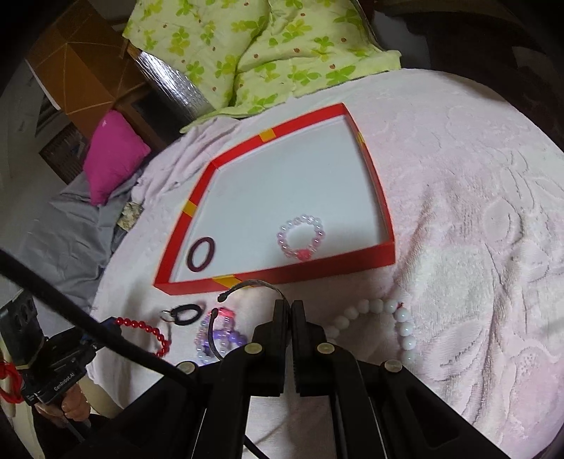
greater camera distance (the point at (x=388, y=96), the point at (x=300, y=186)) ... the point at (x=388, y=96)
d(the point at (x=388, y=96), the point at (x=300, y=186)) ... 0.28 m
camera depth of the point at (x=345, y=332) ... 0.14 m
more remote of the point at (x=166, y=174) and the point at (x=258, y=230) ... the point at (x=166, y=174)
